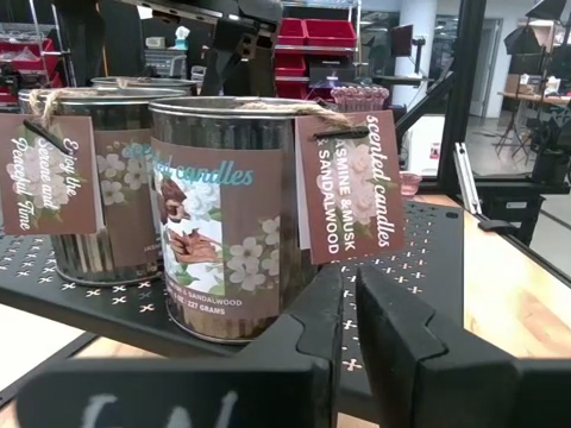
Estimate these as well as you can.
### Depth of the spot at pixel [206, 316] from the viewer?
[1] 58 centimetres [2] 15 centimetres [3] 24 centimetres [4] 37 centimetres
2

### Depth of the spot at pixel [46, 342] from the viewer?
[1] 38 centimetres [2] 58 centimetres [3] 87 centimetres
1

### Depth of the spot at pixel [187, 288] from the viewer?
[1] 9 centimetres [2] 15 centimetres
2

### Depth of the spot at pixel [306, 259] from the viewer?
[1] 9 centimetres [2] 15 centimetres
2

